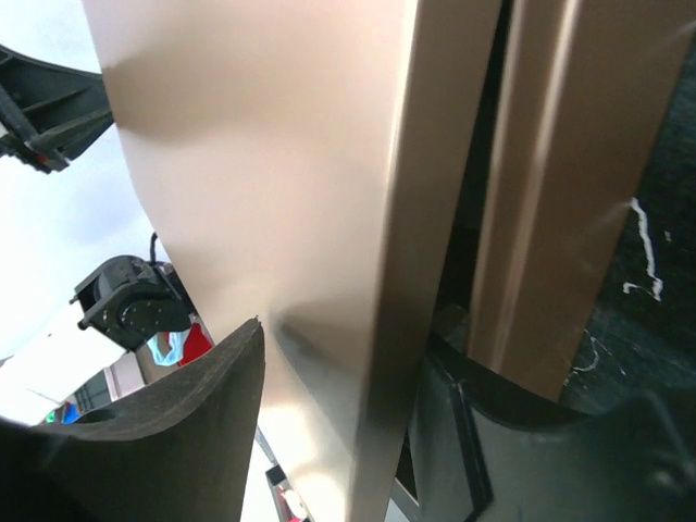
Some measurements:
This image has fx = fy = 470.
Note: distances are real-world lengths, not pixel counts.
> how far pixel (284, 187) from pixel (518, 127)
A rough figure will do. Answer in a sentence.
The distance is about 6 cm.
> How far away does pixel (107, 32) sit from the point where this was shot? A rough figure will do. Answer in a sentence.
It's about 25 cm away.
> I want the one farther from the camera, pixel (518, 127) or pixel (277, 135). Answer in a sentence.
The more distant is pixel (277, 135).
> Need depth of pixel (170, 29) from the camera. A rough figure will do. Tell me briefly.
Around 16 cm.
> For pixel (284, 187) and pixel (415, 226), which is farther from the camera? Tell me briefly.
Looks like pixel (284, 187).
> What's the z-distance of pixel (284, 108) from the camera? A rough figure will do. Answer in a sentence.
I'd estimate 11 cm.
> Report the point-to-point distance between pixel (170, 29) and pixel (415, 226). A rough figure will do. Tell me briefly.
Just about 13 cm.
> Please estimate how far pixel (107, 32) lies from pixel (284, 108). A rough figure will do. Answer in a sentence.
The distance is about 21 cm.
